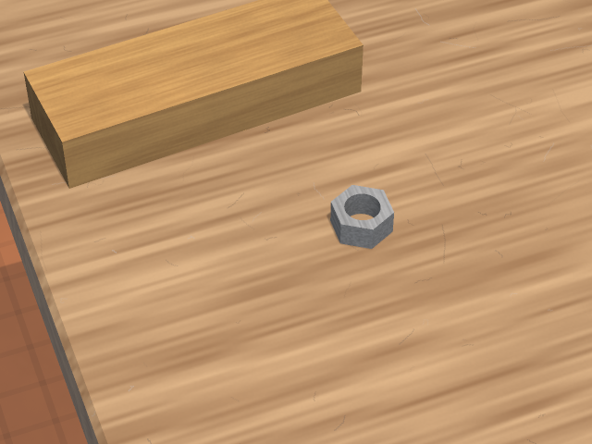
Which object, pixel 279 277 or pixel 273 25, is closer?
pixel 279 277

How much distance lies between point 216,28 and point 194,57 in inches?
0.60

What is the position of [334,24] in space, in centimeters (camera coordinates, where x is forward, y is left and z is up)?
(46.8, -1.2, 6.2)

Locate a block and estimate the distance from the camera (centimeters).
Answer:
(191,84), 44.9 centimeters

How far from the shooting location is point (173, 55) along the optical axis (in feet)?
1.50

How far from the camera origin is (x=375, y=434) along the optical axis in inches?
15.24

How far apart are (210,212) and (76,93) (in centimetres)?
5.4

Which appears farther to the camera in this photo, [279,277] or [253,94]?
[253,94]

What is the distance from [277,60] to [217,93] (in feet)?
0.07

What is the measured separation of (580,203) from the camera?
443 mm

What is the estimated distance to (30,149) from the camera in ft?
1.50

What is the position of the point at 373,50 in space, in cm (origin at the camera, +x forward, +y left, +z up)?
(48.9, -2.5, 5.6)

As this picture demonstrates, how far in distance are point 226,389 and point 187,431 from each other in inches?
0.65

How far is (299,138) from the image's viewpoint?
461 mm

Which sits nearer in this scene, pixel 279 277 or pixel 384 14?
pixel 279 277

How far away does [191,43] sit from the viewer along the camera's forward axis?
0.46 meters

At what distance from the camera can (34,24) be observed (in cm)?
49.8

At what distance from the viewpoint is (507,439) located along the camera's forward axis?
386 mm
